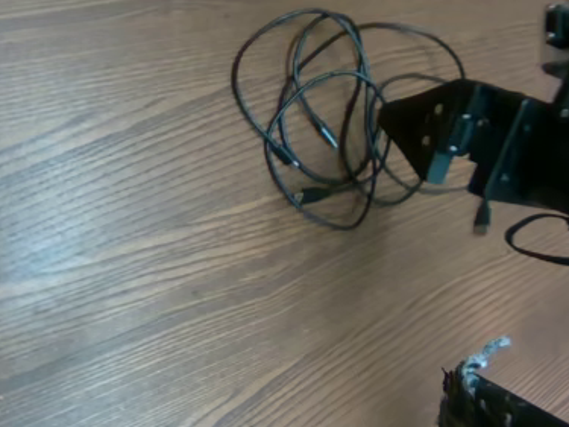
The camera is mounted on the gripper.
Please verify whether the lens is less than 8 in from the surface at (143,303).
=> No.
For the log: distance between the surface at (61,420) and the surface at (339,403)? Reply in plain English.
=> The real-world distance between the surface at (61,420) and the surface at (339,403) is approximately 11 in.
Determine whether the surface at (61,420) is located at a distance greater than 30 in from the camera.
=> No.
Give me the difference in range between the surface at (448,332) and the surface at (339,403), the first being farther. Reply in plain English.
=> Subtracting the depth of the surface at (339,403) from that of the surface at (448,332) gives 4 in.
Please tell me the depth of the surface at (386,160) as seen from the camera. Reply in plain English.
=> The surface at (386,160) is at a depth of 23 in.
